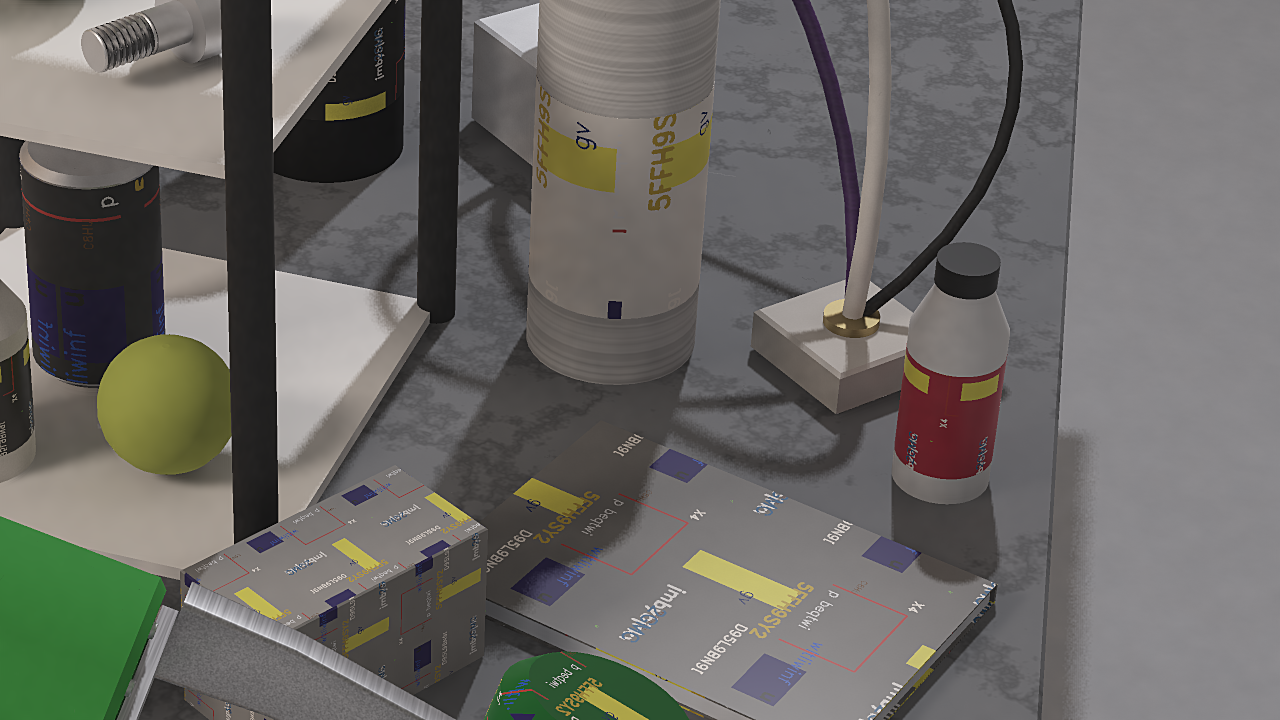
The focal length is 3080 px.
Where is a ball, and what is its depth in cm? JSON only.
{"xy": [166, 404], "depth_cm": 143.1}
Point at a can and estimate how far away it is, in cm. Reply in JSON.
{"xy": [90, 258], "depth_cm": 148.4}
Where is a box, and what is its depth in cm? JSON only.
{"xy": [364, 582], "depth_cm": 130.7}
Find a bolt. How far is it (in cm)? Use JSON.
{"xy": [156, 34], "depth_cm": 133.1}
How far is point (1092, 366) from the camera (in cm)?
326.5
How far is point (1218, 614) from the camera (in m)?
2.922
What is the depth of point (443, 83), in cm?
152.8
